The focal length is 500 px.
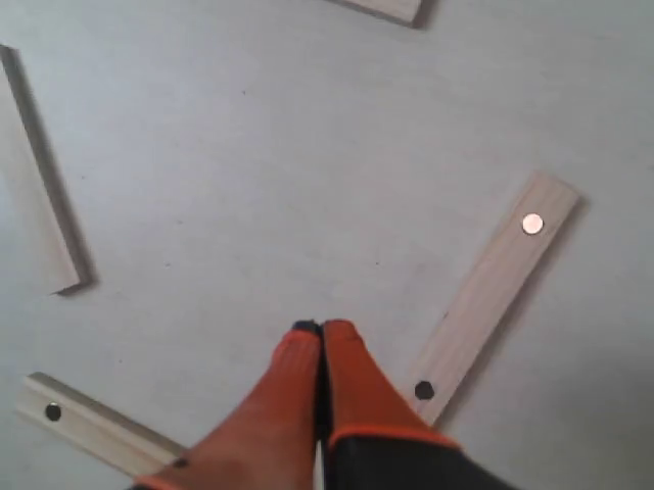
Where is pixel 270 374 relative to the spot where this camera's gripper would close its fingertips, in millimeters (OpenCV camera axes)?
(-9, -5, -30)

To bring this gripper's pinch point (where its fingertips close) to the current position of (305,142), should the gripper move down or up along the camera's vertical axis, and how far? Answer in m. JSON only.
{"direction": "up", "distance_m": 0.065}

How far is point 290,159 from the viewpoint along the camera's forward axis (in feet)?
0.679

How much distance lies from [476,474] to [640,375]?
162 mm

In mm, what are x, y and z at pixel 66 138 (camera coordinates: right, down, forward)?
(-113, -37, 222)

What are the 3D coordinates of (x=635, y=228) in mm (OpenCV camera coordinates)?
(115, 2, 189)

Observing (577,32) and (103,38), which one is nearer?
(577,32)

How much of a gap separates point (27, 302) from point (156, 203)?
0.243 ft

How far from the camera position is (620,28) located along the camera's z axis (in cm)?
19.0

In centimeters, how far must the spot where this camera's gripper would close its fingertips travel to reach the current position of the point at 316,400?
3.2

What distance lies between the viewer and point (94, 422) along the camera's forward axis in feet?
0.714

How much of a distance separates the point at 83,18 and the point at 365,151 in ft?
0.445

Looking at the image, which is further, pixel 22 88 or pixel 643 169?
pixel 22 88

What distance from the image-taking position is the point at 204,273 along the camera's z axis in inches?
8.43

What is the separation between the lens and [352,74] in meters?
0.204

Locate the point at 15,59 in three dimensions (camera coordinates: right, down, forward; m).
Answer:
(-0.137, -0.073, 0.225)

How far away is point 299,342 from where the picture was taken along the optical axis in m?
0.102

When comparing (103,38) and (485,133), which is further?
(103,38)

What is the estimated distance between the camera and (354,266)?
205mm

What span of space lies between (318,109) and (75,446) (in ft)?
0.588

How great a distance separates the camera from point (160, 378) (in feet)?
0.712

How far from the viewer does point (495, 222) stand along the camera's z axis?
0.197m

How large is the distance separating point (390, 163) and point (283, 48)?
6.5 cm

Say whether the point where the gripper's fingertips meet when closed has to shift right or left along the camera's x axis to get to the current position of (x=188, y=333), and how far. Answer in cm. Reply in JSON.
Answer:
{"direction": "left", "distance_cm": 5.8}
